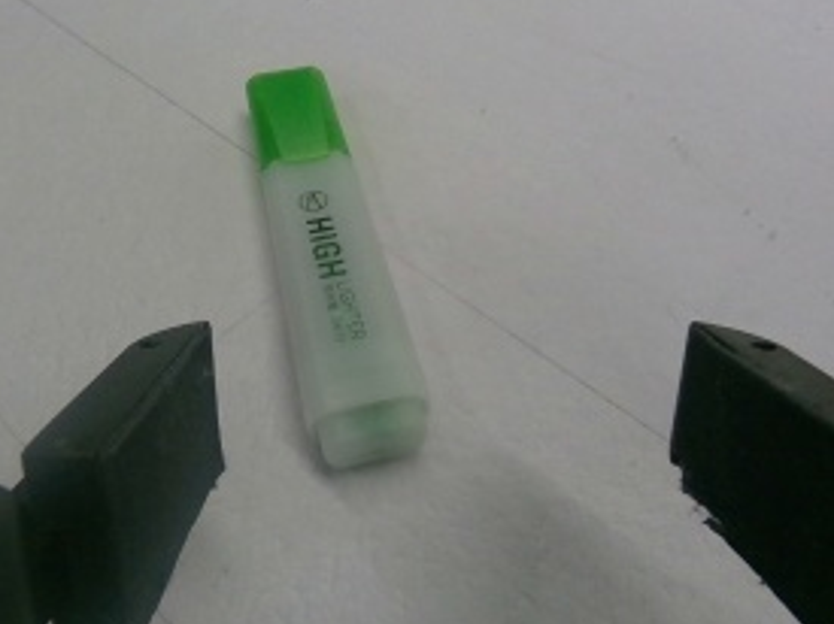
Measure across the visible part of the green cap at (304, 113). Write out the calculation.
Actual span: about 2.2 cm
Opposite edges: (255, 122), (333, 108)
Span in pixels = sqrt((333 - 255)^2 + (122 - 108)^2) = 79 px
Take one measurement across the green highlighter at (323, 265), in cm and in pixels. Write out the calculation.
Actual span: about 2.4 cm
Opposite edges: (280, 275), (381, 254)
Span in pixels = sqrt((381 - 280)^2 + (275 - 254)^2) = 103 px
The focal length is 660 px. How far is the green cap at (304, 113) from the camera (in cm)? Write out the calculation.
Depth = focal length * actual span / span in pixels = 660 * 2.2 / 79 = 18.4 cm
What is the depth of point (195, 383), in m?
0.090
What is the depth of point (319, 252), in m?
0.151
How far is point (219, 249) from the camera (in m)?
0.172
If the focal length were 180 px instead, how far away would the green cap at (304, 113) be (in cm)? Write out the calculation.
Depth = focal length * actual span / span in pixels = 180 * 2.2 / 79 = 5.0 cm
